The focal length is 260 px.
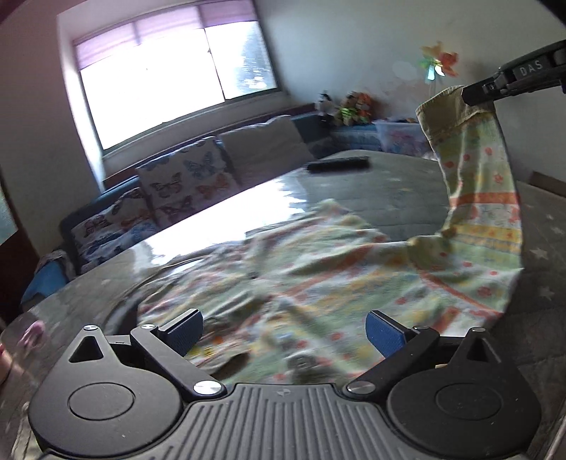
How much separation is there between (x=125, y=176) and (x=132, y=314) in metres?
1.933

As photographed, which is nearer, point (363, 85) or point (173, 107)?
point (363, 85)

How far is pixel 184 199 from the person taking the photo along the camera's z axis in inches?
64.37

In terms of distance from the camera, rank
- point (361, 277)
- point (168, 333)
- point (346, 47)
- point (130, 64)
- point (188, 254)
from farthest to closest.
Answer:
1. point (130, 64)
2. point (346, 47)
3. point (188, 254)
4. point (361, 277)
5. point (168, 333)

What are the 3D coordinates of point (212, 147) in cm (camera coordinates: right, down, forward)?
(-50.9, -71.1, 168.5)

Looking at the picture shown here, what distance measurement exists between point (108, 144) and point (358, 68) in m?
2.384

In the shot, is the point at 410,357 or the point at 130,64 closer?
the point at 410,357

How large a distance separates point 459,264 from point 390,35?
6.069 ft

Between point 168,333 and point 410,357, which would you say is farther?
point 168,333

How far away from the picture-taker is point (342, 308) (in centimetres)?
23.5

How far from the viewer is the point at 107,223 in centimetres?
144.7

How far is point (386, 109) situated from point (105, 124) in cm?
255.8

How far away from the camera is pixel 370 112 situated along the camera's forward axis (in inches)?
71.63

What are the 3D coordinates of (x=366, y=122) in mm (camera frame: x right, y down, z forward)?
(632, -984, 1813)

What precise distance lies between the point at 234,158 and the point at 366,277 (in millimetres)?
1725

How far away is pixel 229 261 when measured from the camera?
14.59 inches

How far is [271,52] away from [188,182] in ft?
6.585

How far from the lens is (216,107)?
7.855 ft

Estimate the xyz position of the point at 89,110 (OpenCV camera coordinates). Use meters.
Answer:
(-1.916, -1.359, 1.756)

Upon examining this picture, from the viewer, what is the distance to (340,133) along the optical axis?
1.969m

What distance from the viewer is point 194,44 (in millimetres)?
2012

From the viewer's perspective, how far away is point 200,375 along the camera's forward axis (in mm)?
67

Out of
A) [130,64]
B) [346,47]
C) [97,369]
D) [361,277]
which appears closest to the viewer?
[97,369]
